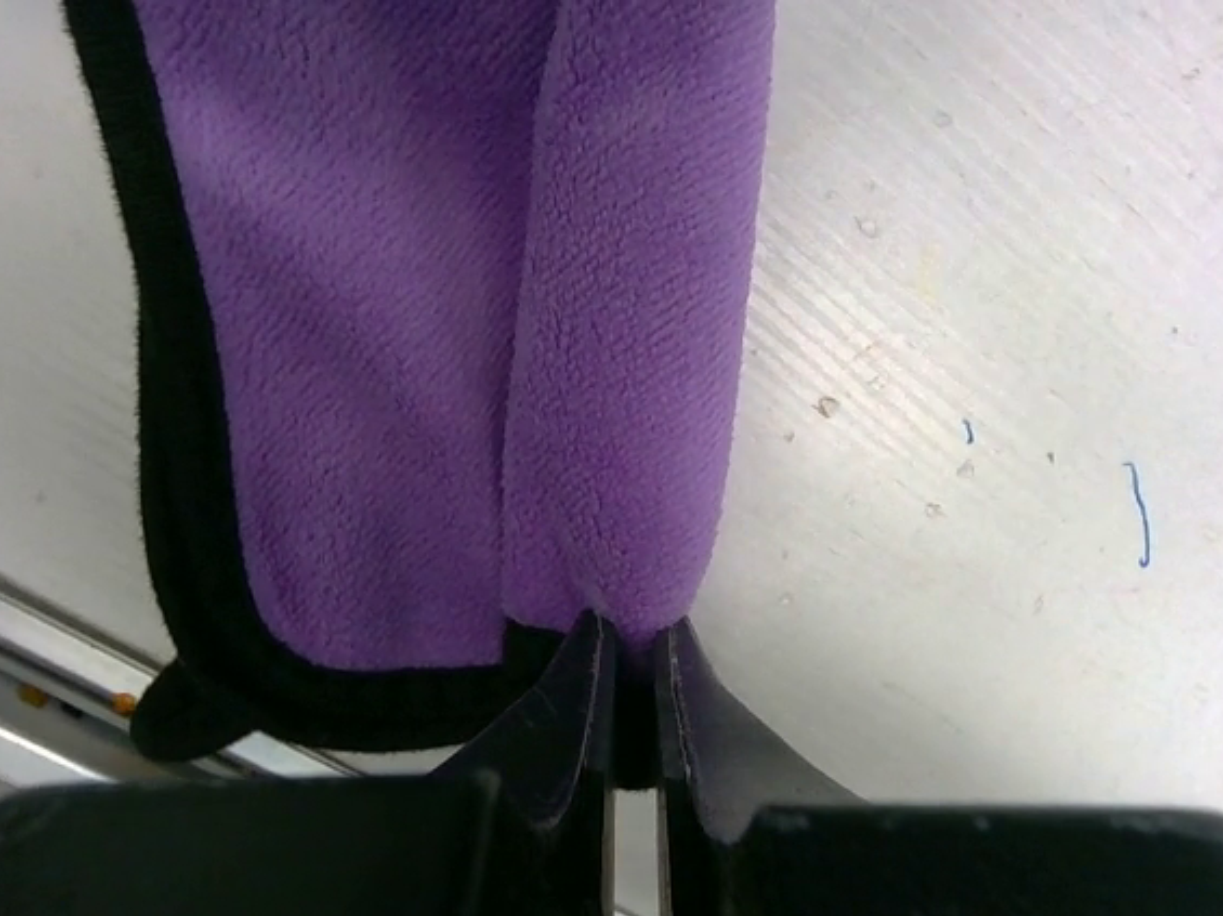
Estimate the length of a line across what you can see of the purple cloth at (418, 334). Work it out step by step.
Actual size ≈ 8.6 cm
Edge pixels: (217, 334), (741, 334)
Size in the image = 741 - 217 = 524 px
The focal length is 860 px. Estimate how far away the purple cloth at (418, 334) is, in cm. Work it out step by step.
Depth = focal length * actual size / size in the image = 860 * 8.6 / 524 = 14.1 cm
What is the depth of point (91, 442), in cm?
15.9
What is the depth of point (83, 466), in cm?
16.0
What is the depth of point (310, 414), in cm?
14.2
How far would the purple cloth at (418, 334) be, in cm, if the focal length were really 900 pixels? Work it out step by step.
Depth = focal length * actual size / size in the image = 900 * 8.6 / 524 = 14.8 cm
